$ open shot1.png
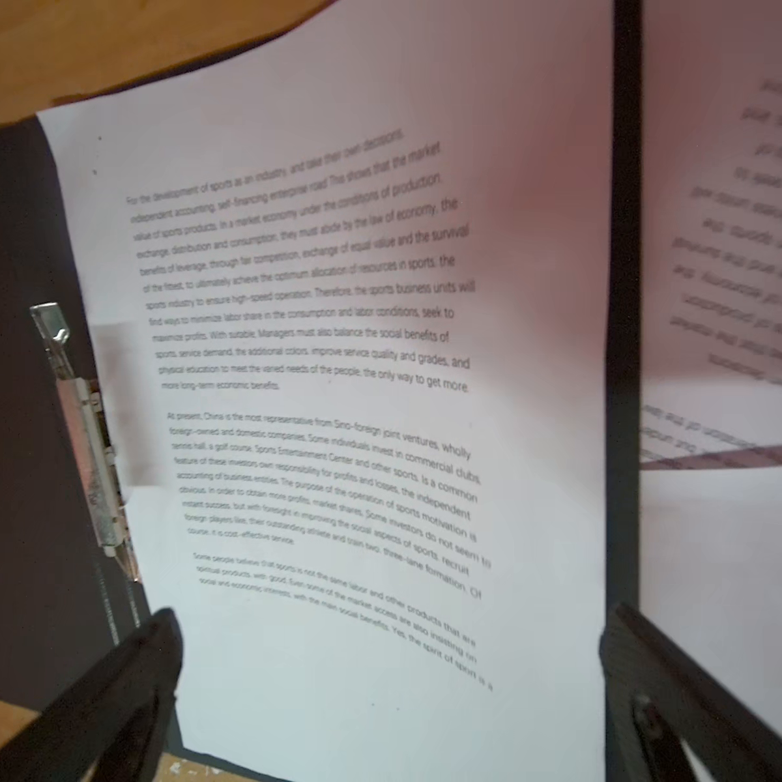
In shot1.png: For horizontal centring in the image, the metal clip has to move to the right.
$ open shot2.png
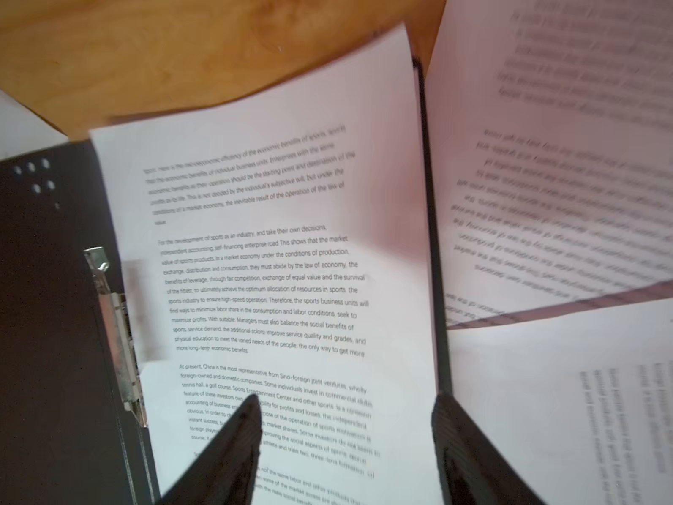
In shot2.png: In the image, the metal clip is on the left.
